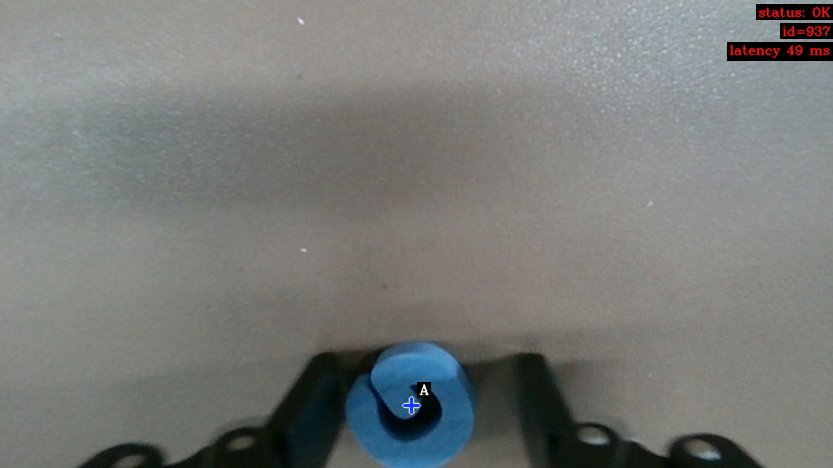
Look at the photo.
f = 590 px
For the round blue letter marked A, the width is 3.1 centimetres.
